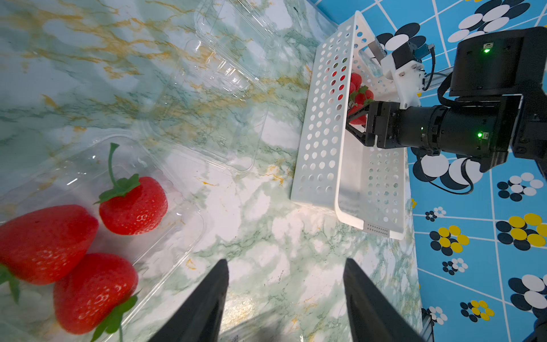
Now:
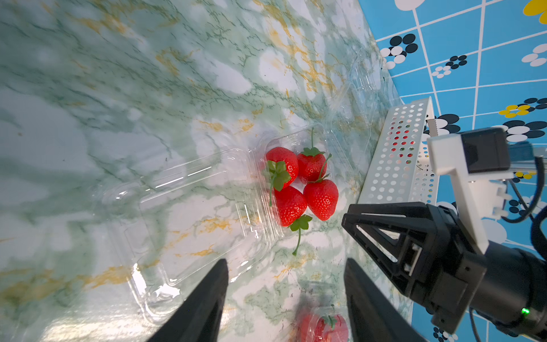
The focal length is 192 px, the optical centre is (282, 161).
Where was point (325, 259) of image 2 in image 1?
[252, 288]
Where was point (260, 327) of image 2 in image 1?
out of view
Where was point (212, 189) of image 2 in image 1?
out of view
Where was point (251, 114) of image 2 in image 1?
out of view
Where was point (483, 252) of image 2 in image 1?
moved
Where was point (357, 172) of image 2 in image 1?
[278, 153]
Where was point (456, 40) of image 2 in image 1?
out of view
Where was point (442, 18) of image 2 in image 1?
out of view
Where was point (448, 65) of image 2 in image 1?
out of view
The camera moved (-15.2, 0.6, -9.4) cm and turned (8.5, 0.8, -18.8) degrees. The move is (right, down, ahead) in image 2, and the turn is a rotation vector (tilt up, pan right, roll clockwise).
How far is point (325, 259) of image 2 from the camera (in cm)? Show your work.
Same point in image 1: (252, 288)
Lens distortion: small, but non-square pixels can throw off triangulation
Depth by eye ≈ 29.3 cm
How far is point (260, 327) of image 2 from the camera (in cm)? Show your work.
Same point in image 1: out of view, so can't triangulate
Depth by eye ≈ 20.9 cm
